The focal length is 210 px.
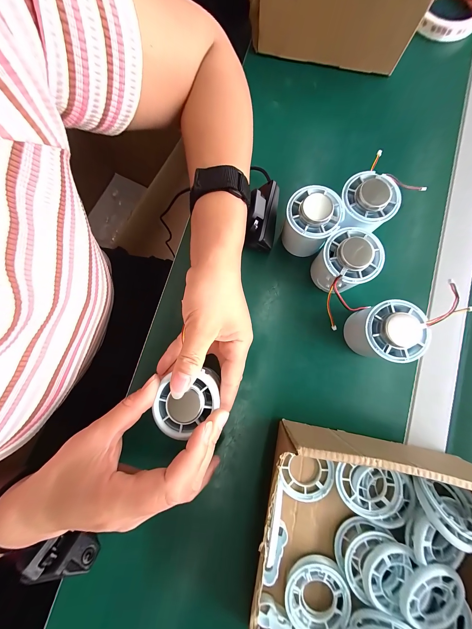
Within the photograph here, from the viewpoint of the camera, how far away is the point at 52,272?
17.4 cm

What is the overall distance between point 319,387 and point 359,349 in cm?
6.0

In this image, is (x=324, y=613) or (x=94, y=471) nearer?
(x=94, y=471)

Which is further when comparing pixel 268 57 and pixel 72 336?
pixel 268 57

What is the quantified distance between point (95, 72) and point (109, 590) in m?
0.502

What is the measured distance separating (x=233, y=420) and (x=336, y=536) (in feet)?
0.477

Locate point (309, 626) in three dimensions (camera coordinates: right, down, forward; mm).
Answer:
(67, 278, 196)

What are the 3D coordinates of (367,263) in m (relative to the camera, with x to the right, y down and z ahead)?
(0.118, -0.046, 0.187)

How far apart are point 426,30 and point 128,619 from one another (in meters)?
0.804

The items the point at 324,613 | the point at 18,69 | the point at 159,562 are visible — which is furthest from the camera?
the point at 159,562

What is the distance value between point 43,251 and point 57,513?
0.183 m

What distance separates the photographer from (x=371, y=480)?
20.9 cm

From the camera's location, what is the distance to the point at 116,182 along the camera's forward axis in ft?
3.447

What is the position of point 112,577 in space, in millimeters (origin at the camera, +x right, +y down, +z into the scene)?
(-144, 309, 261)

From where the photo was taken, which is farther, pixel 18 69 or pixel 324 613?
pixel 324 613

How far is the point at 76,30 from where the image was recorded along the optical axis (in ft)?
0.447

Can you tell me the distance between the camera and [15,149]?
135 mm

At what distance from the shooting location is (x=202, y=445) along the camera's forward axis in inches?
6.04

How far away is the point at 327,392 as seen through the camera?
0.232 metres

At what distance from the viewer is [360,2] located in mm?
219

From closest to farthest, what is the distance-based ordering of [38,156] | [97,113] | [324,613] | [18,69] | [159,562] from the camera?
[18,69] < [38,156] < [97,113] < [324,613] < [159,562]

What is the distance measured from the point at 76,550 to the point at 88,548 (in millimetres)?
10

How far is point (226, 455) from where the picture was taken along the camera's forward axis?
9.10 inches
